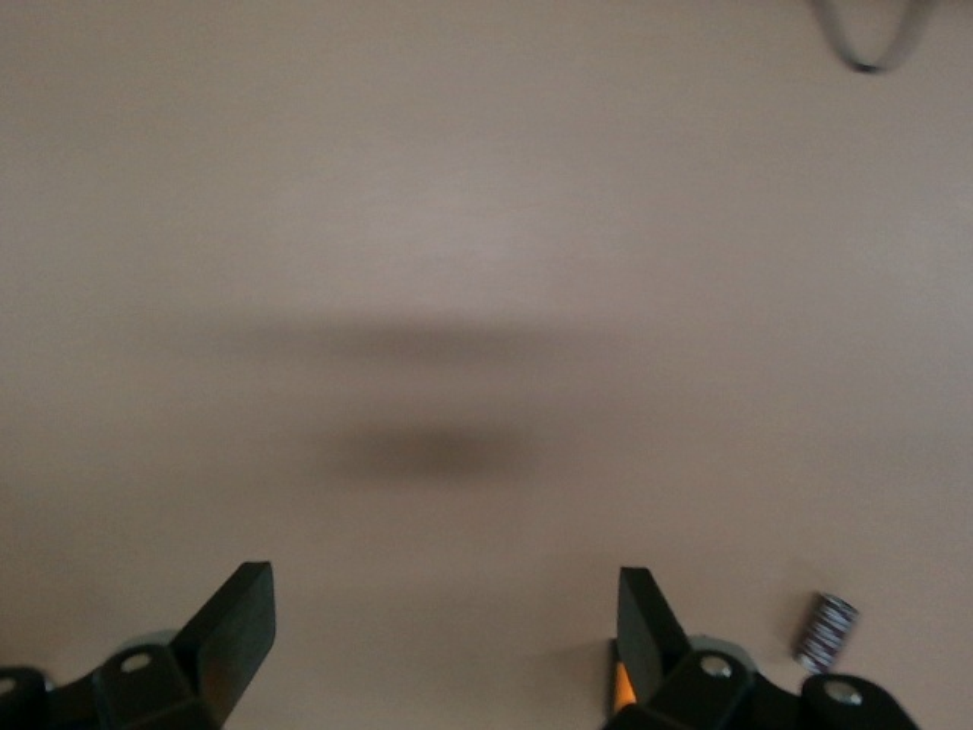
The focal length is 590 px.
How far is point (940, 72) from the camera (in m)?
0.440
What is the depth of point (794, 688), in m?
0.513
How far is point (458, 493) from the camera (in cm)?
46.1
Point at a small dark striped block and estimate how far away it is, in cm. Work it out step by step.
Location: (829, 631)
Endpoints: (806, 667), (840, 599)
Size in the image = √((840 − 806)² + (667 − 599)²) = 76 px
Real size ≈ 6.4 cm
Distance from the camera = focal length × real size / size in the image = 590 × 6.4 / 76 = 49.7 cm
